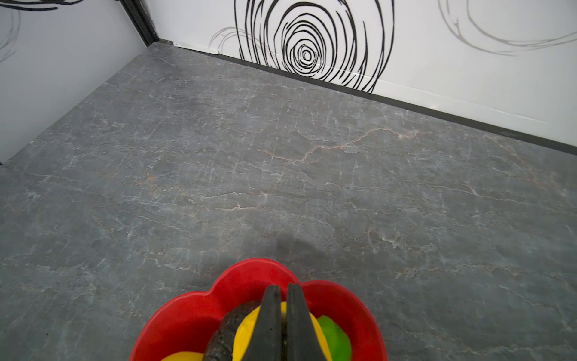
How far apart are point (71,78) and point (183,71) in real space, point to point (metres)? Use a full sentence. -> The distance from point (71,78) to point (183,71) is 0.241 metres.
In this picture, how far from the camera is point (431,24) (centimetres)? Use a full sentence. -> Along the camera's viewing axis, point (431,24) is 29.4 centimetres out.
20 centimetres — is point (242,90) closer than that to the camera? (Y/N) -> N.
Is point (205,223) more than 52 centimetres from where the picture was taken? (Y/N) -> N.
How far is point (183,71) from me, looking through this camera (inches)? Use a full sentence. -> Along the camera's viewing axis, point (183,71) is 17.4 inches out.
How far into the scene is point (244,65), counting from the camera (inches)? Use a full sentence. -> In camera coordinates, point (244,65) has a depth of 17.5 inches.
